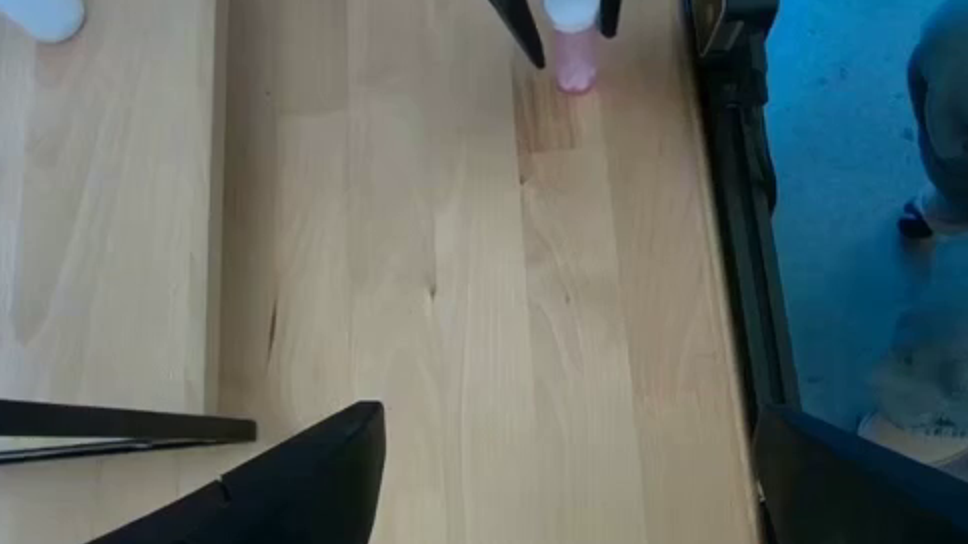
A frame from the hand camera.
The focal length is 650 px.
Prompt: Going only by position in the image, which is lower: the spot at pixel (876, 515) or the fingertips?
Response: The spot at pixel (876, 515).

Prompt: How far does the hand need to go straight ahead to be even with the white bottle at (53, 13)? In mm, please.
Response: ~270 millimetres.

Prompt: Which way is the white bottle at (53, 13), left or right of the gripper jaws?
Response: Left.

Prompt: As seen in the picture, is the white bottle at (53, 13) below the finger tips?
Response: No.

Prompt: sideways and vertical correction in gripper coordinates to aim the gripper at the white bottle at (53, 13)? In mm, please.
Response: Left 248 millimetres / up 97 millimetres.

